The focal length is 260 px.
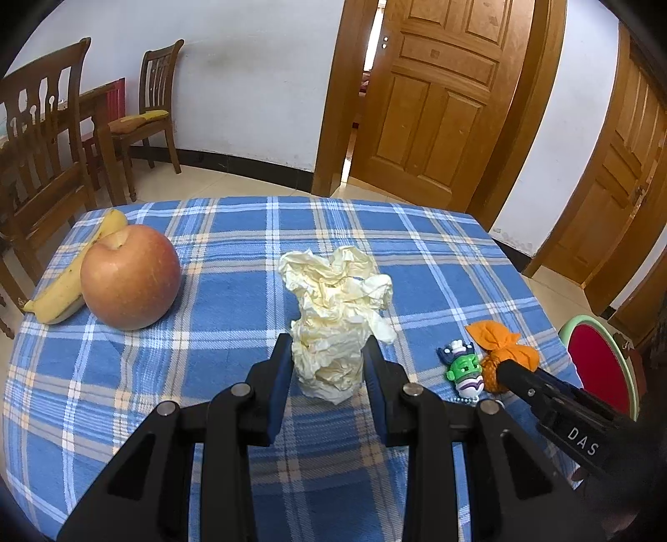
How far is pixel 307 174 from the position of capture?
1.324m

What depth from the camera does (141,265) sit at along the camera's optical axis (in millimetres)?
118

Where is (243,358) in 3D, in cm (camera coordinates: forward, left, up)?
(14.7, 5.4, -5.1)

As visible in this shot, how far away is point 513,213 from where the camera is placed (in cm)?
104.6

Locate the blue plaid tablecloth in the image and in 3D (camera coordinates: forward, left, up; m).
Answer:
[250,259], at (0.206, 0.067, 0.014)

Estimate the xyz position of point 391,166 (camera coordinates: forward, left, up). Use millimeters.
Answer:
(1433, -367, 664)

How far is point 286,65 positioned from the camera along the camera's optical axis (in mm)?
920

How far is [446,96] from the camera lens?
39.82 inches

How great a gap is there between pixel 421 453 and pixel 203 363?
134 mm

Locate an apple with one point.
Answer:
(129,277)

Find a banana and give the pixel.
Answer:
[75,275]

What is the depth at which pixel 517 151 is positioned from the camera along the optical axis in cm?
83.9

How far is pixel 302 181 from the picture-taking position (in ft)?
4.464

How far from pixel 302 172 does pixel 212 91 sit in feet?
2.501

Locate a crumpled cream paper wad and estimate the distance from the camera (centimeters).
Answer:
(338, 317), 10.7 centimeters

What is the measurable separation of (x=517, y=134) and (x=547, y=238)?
0.607 meters

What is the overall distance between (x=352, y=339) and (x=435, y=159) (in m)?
1.482

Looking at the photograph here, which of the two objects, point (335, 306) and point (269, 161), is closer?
point (335, 306)

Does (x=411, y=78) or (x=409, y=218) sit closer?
(x=409, y=218)

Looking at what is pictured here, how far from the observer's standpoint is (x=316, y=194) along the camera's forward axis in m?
1.386

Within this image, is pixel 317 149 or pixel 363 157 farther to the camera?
pixel 363 157
